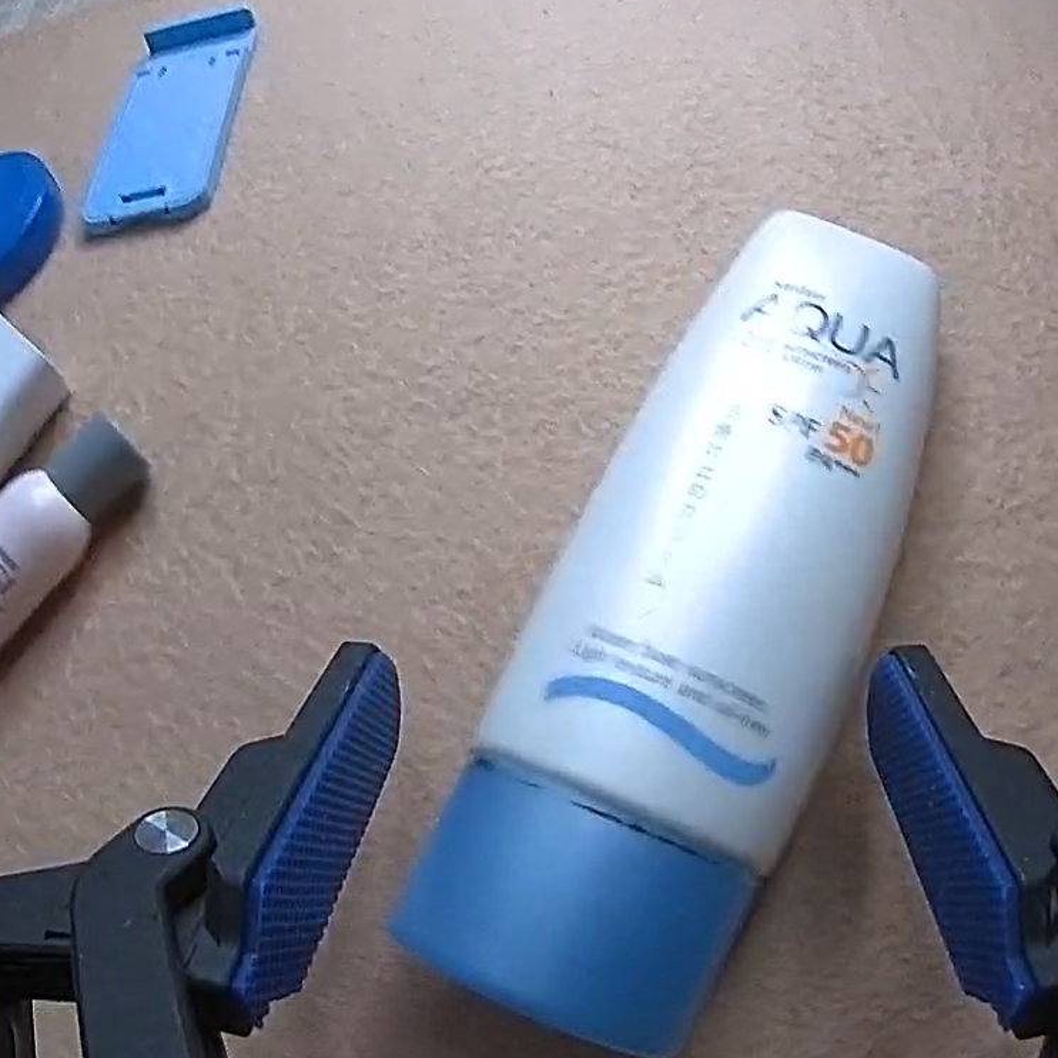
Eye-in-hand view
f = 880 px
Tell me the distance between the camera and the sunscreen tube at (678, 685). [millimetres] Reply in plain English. 105 millimeters, roughly.
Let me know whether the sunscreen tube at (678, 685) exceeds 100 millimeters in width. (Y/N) N.
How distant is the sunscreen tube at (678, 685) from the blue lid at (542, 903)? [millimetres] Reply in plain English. Approximately 32 millimeters.
